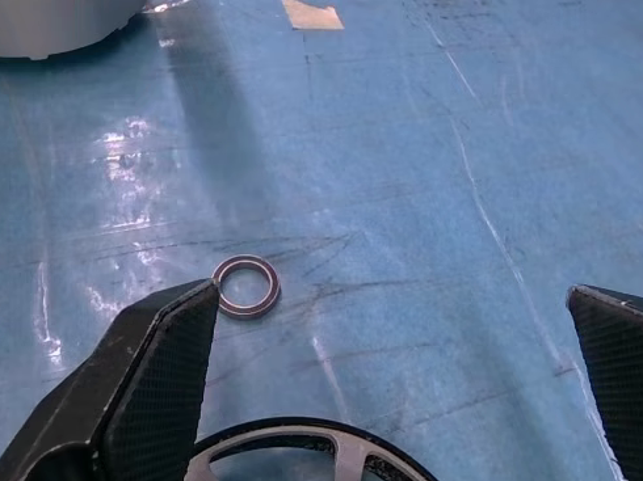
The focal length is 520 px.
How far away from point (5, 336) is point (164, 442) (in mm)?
91

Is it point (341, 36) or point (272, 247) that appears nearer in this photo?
point (272, 247)

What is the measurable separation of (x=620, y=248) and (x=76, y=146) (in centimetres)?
19.9

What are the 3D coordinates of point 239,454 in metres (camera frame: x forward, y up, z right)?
(0.133, -0.055, -0.021)

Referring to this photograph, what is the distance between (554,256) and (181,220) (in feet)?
0.426

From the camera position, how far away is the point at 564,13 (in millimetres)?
282

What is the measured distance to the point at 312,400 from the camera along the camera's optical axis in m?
0.143

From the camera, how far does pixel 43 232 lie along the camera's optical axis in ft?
0.528

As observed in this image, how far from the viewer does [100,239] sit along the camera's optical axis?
0.162 meters

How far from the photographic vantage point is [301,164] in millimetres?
192

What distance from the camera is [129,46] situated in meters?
0.215

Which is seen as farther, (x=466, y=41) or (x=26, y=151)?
(x=466, y=41)

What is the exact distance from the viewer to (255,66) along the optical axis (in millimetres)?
219

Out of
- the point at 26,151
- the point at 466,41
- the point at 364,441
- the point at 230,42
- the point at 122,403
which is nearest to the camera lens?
the point at 122,403

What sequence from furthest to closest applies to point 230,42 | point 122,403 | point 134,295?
point 230,42 → point 134,295 → point 122,403

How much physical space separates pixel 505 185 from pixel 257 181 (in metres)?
0.095

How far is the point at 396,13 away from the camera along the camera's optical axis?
257 millimetres

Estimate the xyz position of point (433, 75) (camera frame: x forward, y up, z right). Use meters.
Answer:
(0.233, 0.075, 0.051)

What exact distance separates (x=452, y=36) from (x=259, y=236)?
154 mm

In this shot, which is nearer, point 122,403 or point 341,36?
point 122,403

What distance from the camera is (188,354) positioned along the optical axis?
0.087m

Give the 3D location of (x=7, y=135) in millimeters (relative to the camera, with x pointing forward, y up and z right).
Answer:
(180, 36, -108)

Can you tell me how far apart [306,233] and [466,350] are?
63 mm
